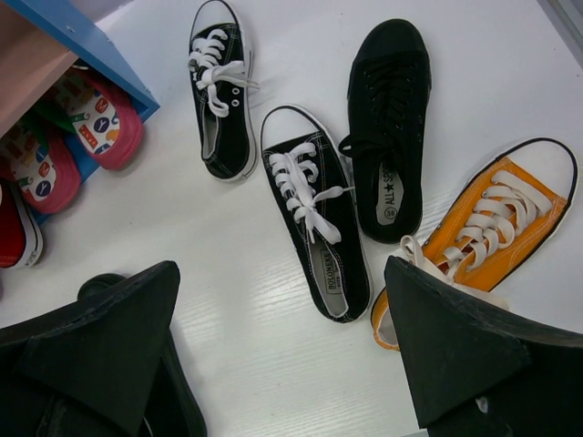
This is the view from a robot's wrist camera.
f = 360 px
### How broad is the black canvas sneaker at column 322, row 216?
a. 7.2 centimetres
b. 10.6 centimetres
a. 7.2 centimetres

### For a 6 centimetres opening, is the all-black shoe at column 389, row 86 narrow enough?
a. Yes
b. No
b. No

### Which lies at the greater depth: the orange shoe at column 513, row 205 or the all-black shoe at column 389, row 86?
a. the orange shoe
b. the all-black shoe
b. the all-black shoe

